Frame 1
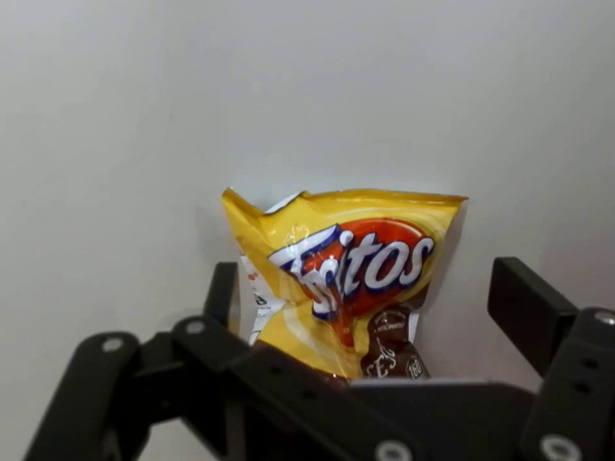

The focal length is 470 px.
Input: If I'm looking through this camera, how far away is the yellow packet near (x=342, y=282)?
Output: approximately 22.9cm
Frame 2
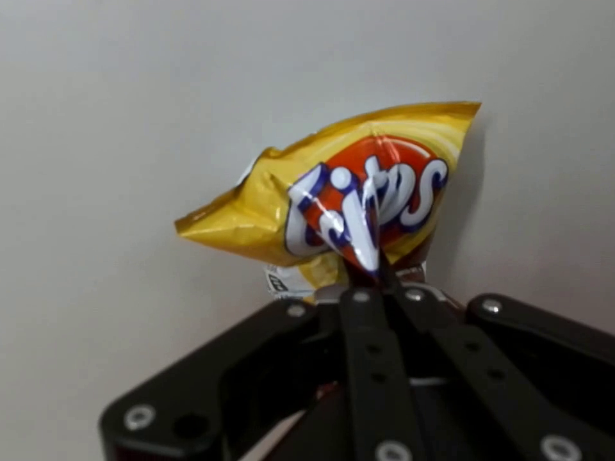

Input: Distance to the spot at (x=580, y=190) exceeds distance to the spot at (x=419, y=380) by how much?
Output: approximately 12.0cm
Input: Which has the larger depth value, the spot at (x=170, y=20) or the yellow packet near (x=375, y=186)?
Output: the spot at (x=170, y=20)
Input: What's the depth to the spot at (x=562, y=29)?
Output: approximately 19.4cm
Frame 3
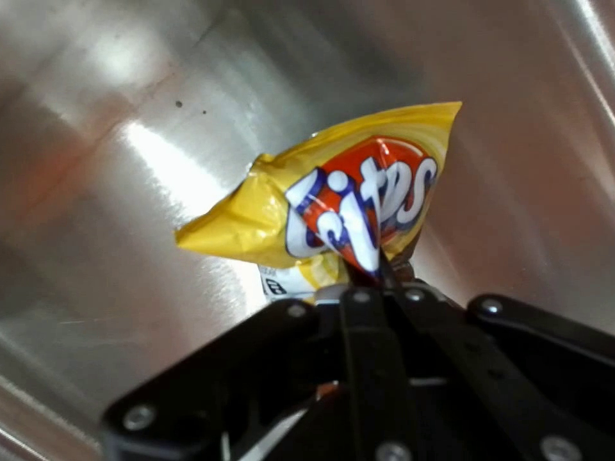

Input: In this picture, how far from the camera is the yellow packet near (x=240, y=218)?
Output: approximately 15.7cm
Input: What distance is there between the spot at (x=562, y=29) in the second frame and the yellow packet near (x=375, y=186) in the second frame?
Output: approximately 10.9cm
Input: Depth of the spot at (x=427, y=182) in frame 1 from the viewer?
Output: approximately 25.3cm
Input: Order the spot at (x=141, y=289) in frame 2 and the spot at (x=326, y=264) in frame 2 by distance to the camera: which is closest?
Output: the spot at (x=326, y=264) in frame 2
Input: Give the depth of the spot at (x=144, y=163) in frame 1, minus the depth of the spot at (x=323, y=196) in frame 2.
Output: 8.6cm
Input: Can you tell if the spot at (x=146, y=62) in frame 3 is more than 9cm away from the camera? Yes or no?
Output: yes
